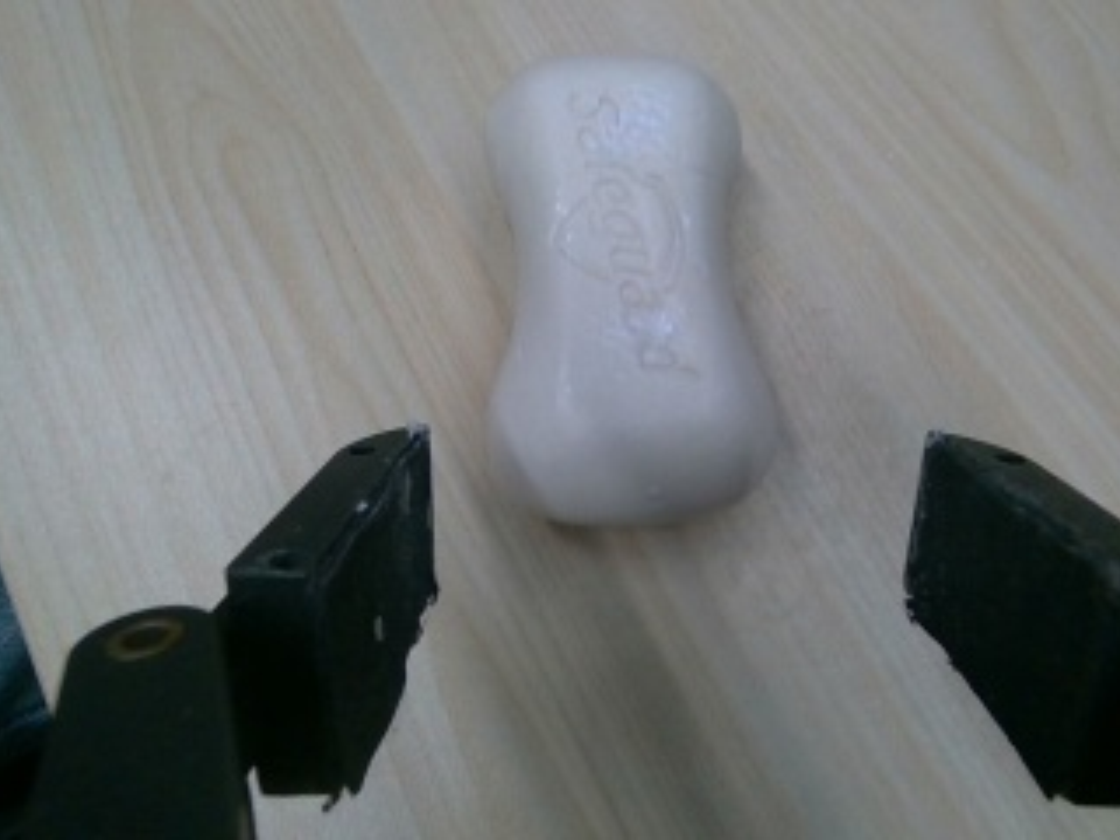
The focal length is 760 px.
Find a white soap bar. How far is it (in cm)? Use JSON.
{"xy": [631, 400], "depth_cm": 12.5}
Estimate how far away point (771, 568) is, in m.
0.150
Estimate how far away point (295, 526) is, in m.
0.073
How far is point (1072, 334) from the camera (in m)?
0.168
